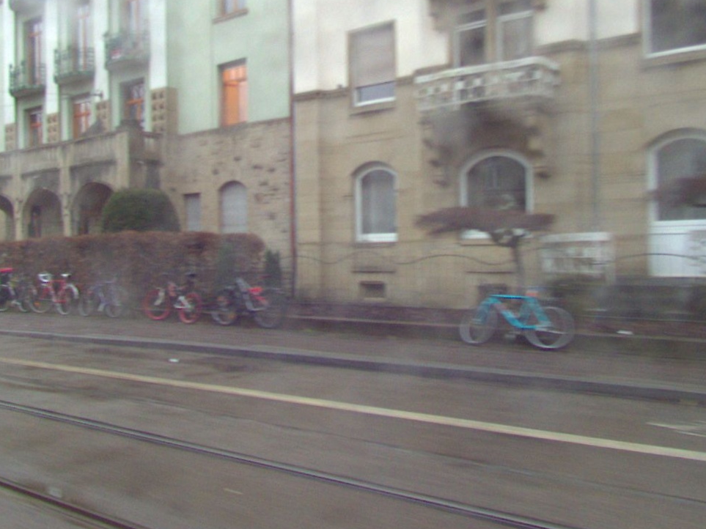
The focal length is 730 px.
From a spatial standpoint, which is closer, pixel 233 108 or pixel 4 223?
pixel 233 108

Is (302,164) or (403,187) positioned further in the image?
(302,164)

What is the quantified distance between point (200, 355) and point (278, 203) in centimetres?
1047

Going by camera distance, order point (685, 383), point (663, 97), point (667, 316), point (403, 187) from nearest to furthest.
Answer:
point (685, 383) → point (667, 316) → point (663, 97) → point (403, 187)

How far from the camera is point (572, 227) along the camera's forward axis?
1638 centimetres

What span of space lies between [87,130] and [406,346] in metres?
19.2

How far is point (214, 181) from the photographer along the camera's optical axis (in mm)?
22720

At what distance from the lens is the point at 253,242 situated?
1920 centimetres

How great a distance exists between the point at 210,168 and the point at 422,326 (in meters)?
12.9

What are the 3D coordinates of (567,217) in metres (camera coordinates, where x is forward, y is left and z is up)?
(16.42, -4.59, 0.99)

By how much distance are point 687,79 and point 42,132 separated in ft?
76.0

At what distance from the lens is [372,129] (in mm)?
19569

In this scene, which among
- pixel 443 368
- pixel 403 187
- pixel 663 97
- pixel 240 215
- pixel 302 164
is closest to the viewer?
pixel 443 368

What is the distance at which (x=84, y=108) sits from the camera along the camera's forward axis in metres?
27.8

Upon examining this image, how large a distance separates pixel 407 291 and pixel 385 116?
4.51m

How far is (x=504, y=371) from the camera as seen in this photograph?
932 cm

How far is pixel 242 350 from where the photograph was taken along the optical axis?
11.3m

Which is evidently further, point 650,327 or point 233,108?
point 233,108

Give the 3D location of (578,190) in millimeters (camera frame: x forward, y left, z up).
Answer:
(16329, -4792, 1559)

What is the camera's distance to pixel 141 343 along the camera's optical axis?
1253cm

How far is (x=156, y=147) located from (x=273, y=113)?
174 inches

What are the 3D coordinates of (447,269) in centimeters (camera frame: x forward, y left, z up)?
(1796, -223, -10)

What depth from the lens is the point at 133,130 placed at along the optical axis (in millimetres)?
22204
